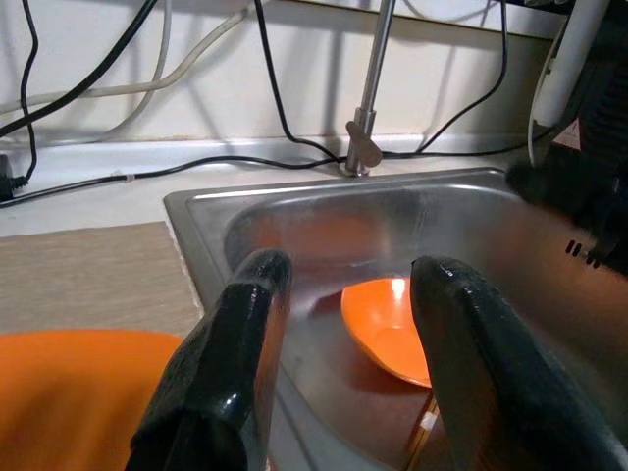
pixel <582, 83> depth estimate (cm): 56.7
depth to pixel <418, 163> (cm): 64.1
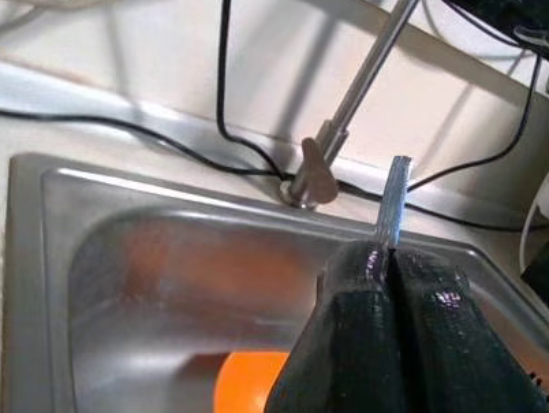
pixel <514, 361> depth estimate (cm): 6.6
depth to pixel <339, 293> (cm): 7.3
